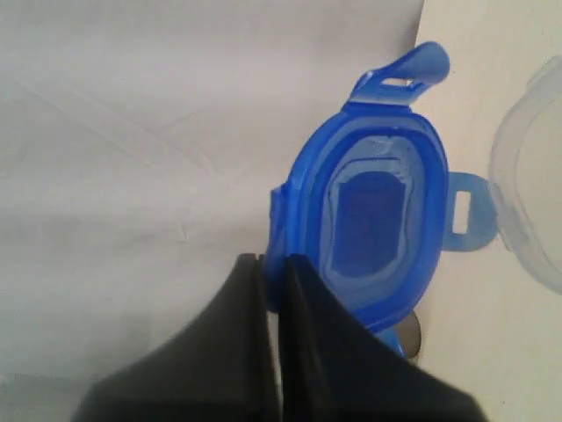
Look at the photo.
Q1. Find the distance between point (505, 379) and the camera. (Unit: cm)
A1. 37.8 cm.

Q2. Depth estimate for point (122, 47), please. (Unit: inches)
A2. 18.5 in.

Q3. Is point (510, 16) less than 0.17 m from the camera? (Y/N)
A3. N.

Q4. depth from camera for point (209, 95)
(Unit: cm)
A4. 50.2 cm.

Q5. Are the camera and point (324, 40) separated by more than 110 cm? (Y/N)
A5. N.

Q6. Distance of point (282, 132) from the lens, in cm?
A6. 53.1 cm.

